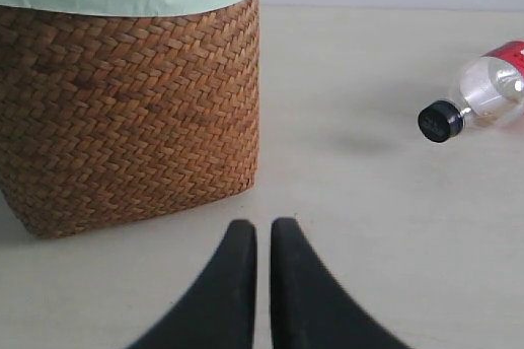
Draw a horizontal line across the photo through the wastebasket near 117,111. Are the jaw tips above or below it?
Below.
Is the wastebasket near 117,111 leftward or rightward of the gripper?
Left.
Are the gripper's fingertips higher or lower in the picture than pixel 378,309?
Higher.
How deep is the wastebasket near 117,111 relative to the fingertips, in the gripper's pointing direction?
16.1 centimeters.
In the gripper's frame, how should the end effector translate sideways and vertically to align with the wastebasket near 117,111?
Left 8.2 centimeters, down 2.2 centimeters.
